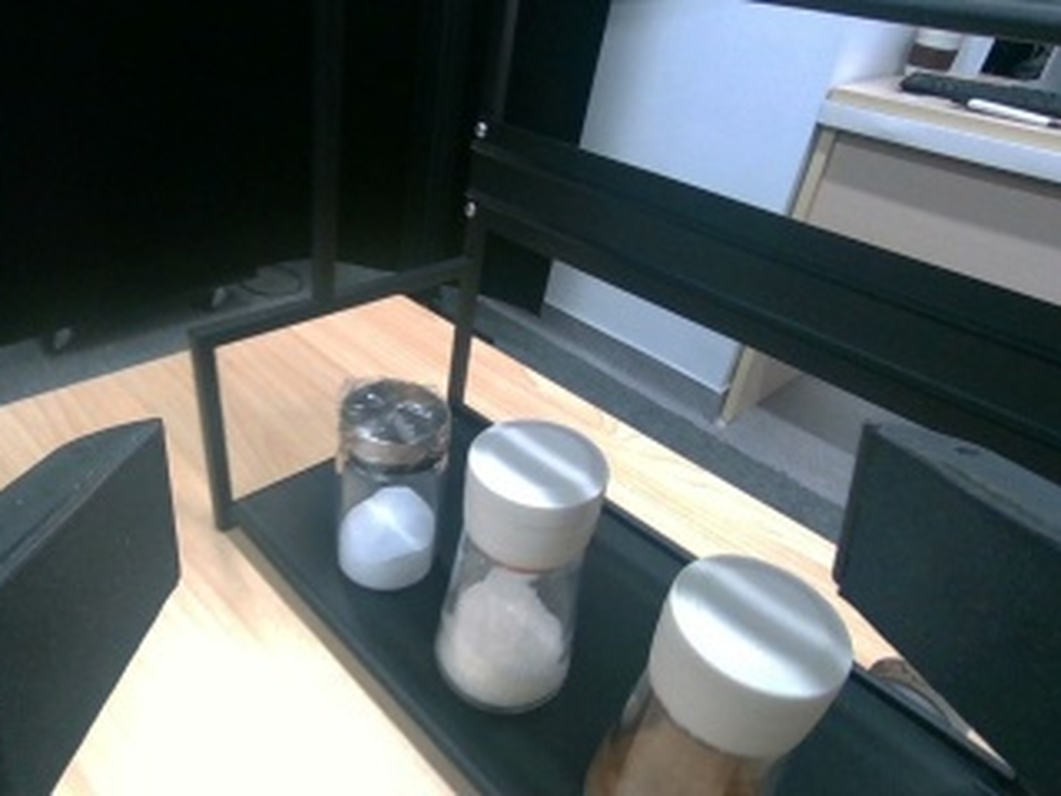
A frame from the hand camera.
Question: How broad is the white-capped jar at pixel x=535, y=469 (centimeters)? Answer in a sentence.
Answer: Width-wise, the white-capped jar at pixel x=535, y=469 comes in at 5.2 centimeters.

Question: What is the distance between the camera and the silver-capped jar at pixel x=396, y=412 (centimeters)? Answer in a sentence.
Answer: The depth of the silver-capped jar at pixel x=396, y=412 is 35.9 centimeters.

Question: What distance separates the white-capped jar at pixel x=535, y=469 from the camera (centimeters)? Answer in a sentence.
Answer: The distance between the lens and the white-capped jar at pixel x=535, y=469 is 28.6 centimeters.

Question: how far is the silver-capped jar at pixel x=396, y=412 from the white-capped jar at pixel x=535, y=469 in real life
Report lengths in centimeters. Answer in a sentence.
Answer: The white-capped jar at pixel x=535, y=469 and the silver-capped jar at pixel x=396, y=412 sit about 9.7 centimeters from each other.

